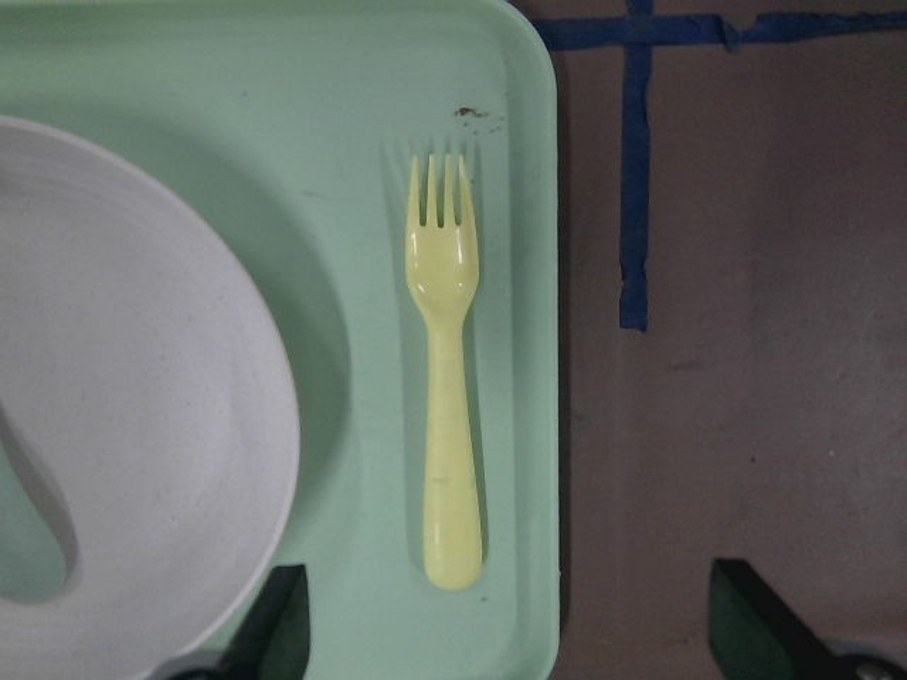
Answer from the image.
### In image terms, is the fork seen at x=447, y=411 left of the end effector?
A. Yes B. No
A.

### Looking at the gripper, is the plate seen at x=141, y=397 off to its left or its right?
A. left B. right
A.

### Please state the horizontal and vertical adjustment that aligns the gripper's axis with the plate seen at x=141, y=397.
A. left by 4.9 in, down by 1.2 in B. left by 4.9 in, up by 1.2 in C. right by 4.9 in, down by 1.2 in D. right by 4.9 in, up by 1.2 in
B.

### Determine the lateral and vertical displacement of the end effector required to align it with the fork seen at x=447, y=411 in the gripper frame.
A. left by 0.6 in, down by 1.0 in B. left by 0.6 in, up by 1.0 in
B.

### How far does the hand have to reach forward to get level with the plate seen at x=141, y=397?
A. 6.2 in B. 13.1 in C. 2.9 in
C.

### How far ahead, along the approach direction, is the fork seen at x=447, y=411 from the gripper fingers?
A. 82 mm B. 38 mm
A.

